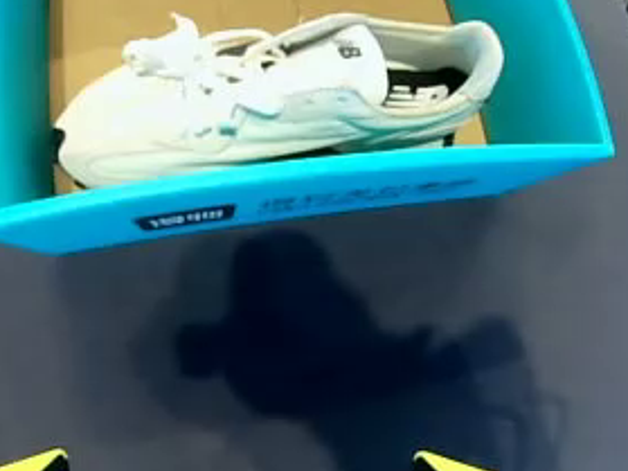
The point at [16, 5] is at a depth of 25cm.
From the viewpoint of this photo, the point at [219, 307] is 33cm away.
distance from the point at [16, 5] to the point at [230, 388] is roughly 32cm
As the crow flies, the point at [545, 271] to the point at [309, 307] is 22cm.
